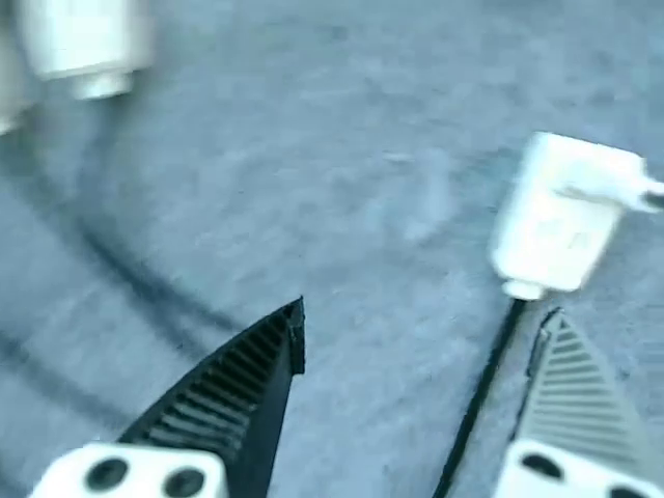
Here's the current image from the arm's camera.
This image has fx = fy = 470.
Query: Please compare pixel [54, 337] and pixel [233, 70] and say which is nearer to the camera. Tell me briefly.
Result: Pixel [233, 70] is nearer.
Query: Is it pixel [557, 171] or pixel [504, 382] that's closer to the camera? Tell me briefly.
Result: Pixel [557, 171], I think.
Query: Does the gap between the lens and pixel [469, 368] exceed 10in? (yes/no)
Result: no
